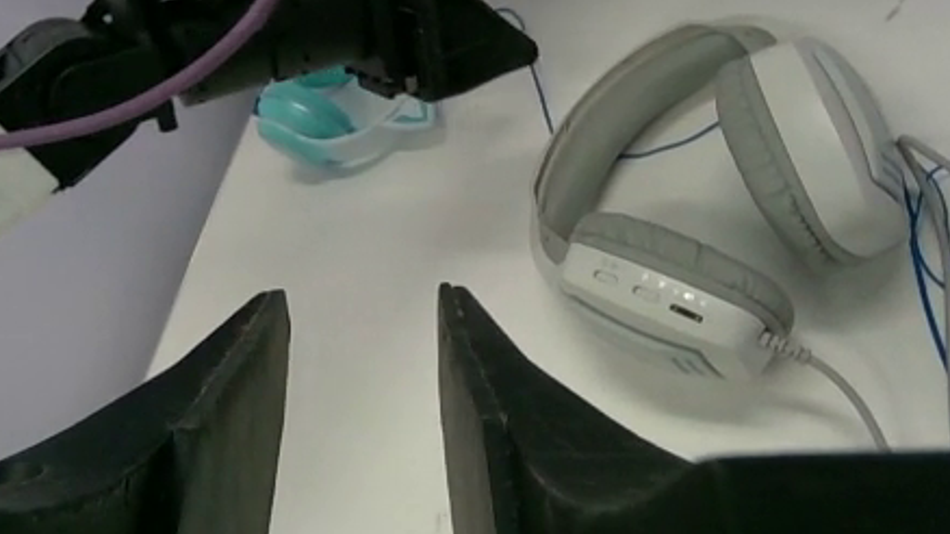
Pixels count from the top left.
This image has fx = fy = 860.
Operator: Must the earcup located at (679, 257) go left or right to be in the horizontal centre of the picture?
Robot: left
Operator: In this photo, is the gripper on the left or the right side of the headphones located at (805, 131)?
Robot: left
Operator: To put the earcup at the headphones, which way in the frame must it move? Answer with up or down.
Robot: up
